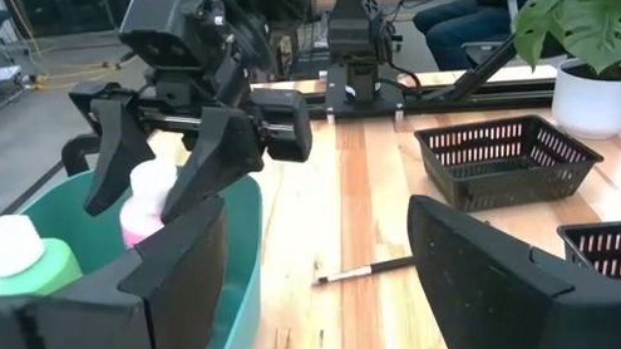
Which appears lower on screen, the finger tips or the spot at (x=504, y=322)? the spot at (x=504, y=322)
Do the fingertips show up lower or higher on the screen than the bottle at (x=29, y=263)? higher
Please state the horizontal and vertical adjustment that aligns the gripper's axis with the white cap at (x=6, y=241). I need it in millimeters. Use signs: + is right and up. -157, -65
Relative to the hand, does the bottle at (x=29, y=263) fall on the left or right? left
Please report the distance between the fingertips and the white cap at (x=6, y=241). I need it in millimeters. 189
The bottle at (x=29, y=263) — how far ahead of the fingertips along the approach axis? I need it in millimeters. 86
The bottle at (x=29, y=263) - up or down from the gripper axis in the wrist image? down
